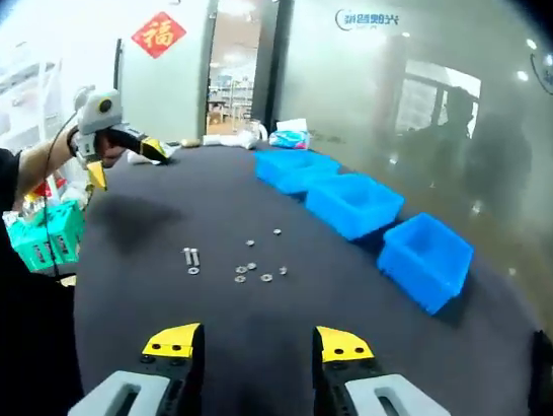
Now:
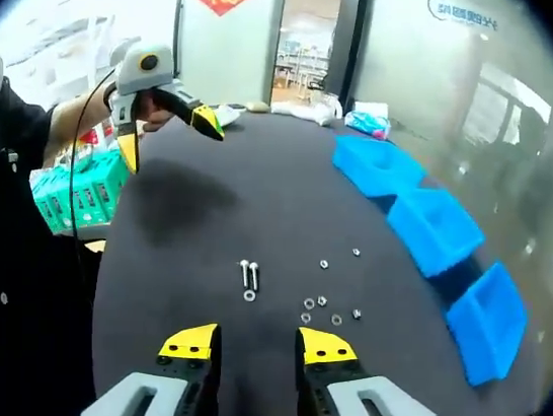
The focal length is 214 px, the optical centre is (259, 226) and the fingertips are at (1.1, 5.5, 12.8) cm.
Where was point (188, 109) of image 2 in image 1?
[138, 141]
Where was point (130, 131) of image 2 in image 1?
[96, 159]
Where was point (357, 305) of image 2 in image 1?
[283, 265]
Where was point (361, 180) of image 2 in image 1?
[280, 182]
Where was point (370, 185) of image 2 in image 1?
[289, 184]
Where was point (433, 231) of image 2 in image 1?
[349, 205]
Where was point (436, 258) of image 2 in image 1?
[355, 224]
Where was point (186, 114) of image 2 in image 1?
[136, 146]
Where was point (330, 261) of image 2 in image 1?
[257, 240]
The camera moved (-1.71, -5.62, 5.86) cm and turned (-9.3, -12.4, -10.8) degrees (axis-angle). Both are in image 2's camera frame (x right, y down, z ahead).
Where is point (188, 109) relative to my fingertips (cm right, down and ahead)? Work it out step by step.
Match in image 1: (138, 141)
Lens distortion: too large to triangulate
Depth by eye: about 22.4 cm
Right of the camera: about -8.6 cm
Down from the camera: about -14.4 cm
Offset = (right, down, depth) - fingertips = (-8.6, -14.4, 22.4) - (1.1, 5.5, 12.8) = (-9.7, -19.9, 9.6) cm
Is that point where the fingertips would close? no
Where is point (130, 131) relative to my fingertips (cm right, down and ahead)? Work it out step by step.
Match in image 1: (96, 159)
Lens distortion: too large to triangulate
Depth by eye: about 18.3 cm
Right of the camera: about -13.9 cm
Down from the camera: about -10.2 cm
Offset = (right, down, depth) - fingertips = (-13.9, -10.2, 18.3) - (1.1, 5.5, 12.8) = (-15.0, -15.7, 5.5) cm
Is that point where the fingertips would close? no
